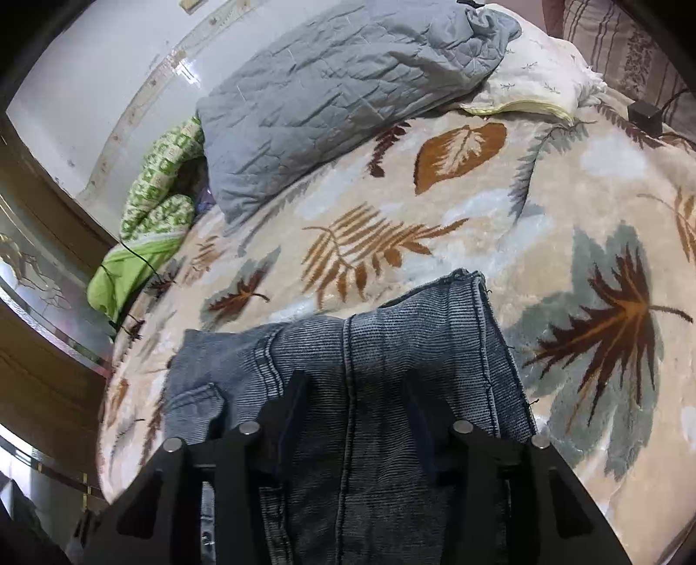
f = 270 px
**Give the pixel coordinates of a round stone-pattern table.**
No round stone-pattern table in view, so I can't say.

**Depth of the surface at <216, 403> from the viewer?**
0.133 meters

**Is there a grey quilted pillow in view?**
Yes

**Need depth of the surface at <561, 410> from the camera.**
0.095 meters

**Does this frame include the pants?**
Yes

